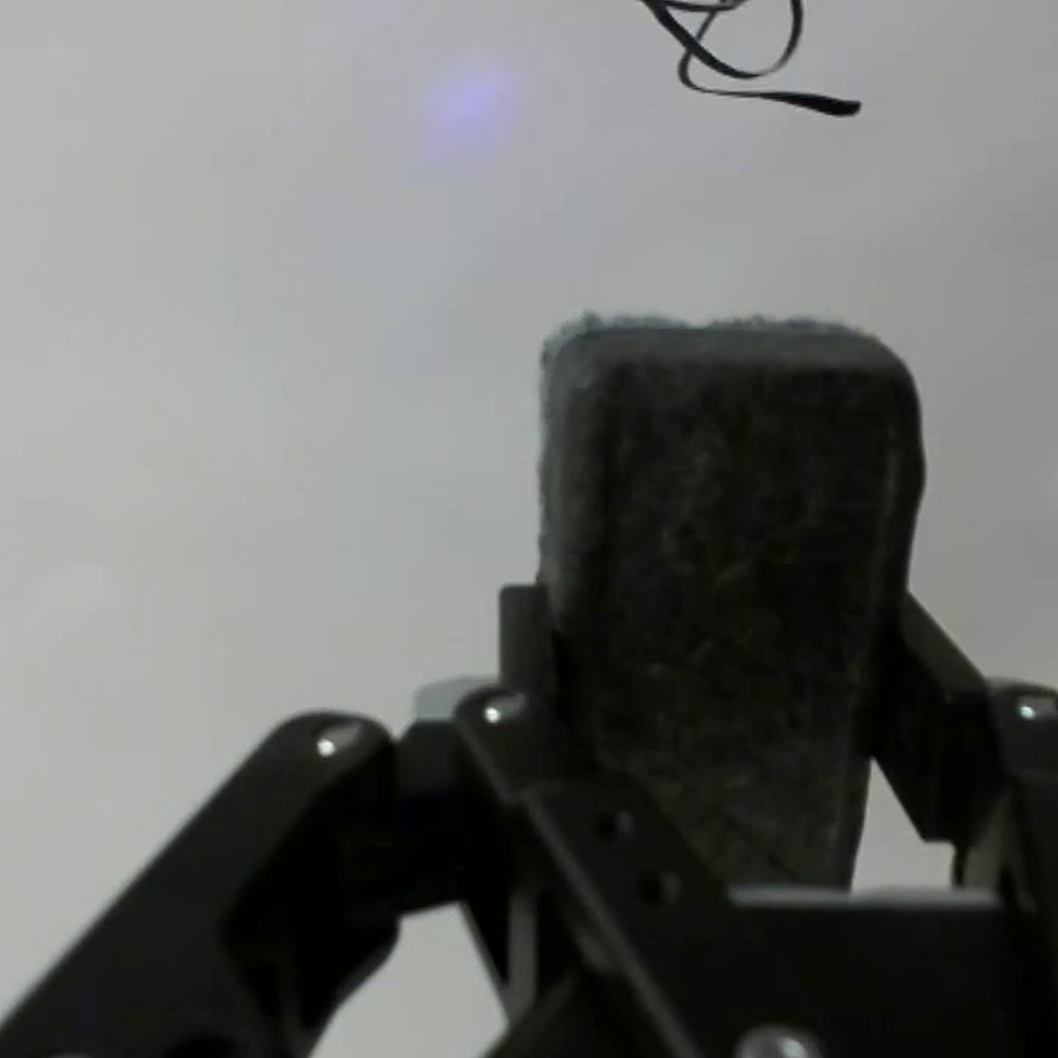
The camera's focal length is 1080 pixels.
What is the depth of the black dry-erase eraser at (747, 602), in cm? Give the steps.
True size: about 4.8 cm
Edges: (543, 597), (897, 606)
Size in pixels = sqrt((897 - 543)^2 + (606 - 597)^2) = 354 px
Depth = focal length * true size / size in pixels = 1080 * 4.8 / 354 = 14.6 cm
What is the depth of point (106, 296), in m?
0.311
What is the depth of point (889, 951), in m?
0.090
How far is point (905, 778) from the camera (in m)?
0.145
